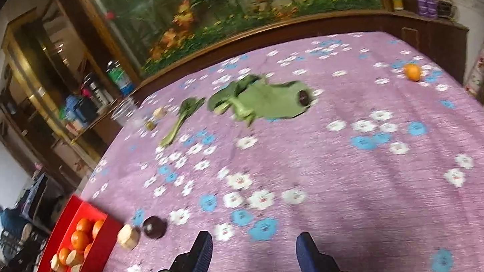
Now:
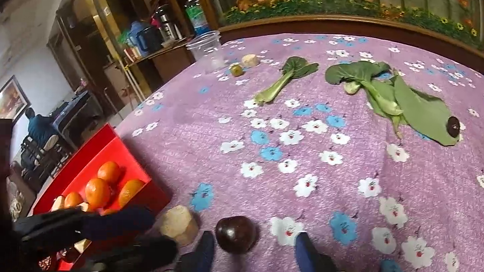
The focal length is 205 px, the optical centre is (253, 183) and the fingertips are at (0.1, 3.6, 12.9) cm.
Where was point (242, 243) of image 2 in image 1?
[155, 230]
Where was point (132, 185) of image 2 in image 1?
[98, 223]
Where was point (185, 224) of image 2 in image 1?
[129, 232]
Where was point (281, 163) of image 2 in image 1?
[176, 180]
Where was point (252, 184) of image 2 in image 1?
[160, 198]
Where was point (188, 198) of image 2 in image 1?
[132, 221]
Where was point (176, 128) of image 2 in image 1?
[119, 182]
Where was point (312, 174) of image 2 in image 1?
[191, 179]
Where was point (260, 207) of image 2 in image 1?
[165, 209]
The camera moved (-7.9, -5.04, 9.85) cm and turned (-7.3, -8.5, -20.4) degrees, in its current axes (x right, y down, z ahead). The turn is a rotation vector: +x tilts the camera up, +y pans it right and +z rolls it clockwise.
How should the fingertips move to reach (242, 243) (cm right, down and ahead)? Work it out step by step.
Match in image 1: (155, 230)
Lens distortion: large, but it mostly cancels out here
Corrected for the turn = (155, 230) rotated by (7.3, 8.5, 20.4) degrees = (186, 173)
Parallax in y = 173 - 243 = -70 px
Pixels from centre = 173 - 183 = -10 px
Depth = (focal length * move down - pixels from centre * move ahead) / parallax = (205 * (-5.04) - (-10) * 9.85) / (-70) = (-1033.2 - (-98.5)) / (-70) = -934.7 / (-70) = 13.4 cm
Right of the camera ≈ -0.7 cm
Down from the camera ≈ 4.1 cm
Offset = (right, down, depth) - fingertips = (-0.7, 4.1, 13.4) - (0.1, 3.6, 12.9) = (-0.8, 0.5, 0.5) cm
Would closing now pinch that exact spot? yes
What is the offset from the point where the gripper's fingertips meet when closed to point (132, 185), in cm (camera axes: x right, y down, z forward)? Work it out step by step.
Match in image 1: (98, 223)
Lens distortion: too large to triangulate
Estimated depth ≈ 16.7 cm
Right of the camera ≈ -11.2 cm
Down from the camera ≈ 0.2 cm
Offset = (right, down, depth) - fingertips = (-11.2, 0.2, 16.7) - (0.1, 3.6, 12.9) = (-11.3, -3.4, 3.8) cm
Would closing now pinch that exact spot? no
